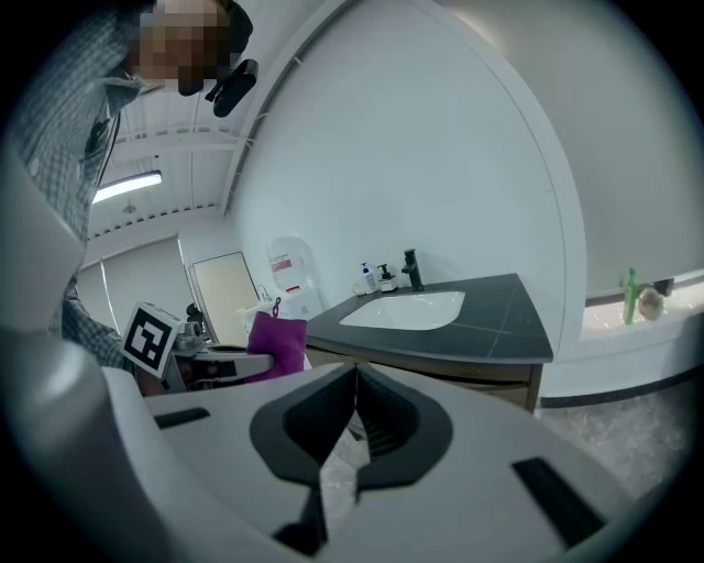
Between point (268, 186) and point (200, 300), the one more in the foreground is point (268, 186).
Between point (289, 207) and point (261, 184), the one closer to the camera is point (289, 207).
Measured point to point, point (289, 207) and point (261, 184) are 0.70 m apart.
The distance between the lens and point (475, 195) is 0.51 m.
